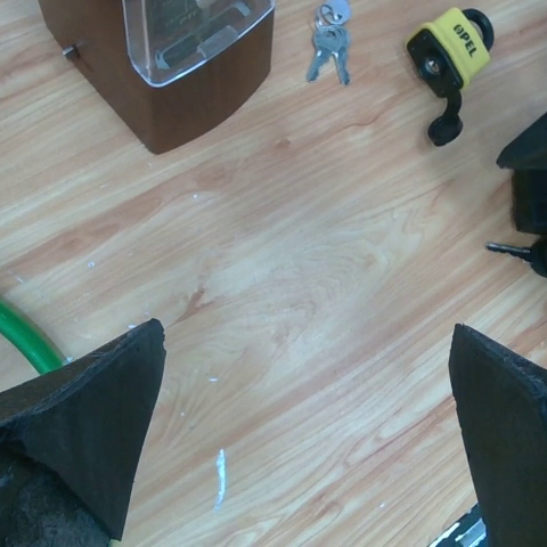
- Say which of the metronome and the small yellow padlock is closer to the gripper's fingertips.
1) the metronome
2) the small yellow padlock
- 1
